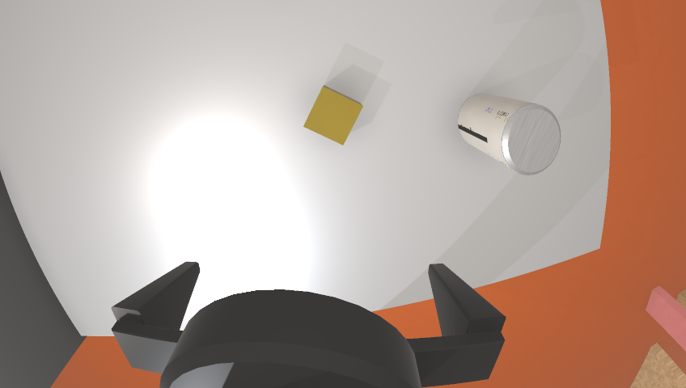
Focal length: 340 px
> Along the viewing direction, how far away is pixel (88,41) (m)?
0.325m
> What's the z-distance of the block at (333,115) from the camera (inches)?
13.0in
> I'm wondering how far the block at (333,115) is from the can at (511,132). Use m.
0.170m
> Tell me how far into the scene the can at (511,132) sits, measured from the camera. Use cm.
26.3cm
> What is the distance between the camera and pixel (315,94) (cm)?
36.6cm
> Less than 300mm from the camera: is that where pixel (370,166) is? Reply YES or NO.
NO
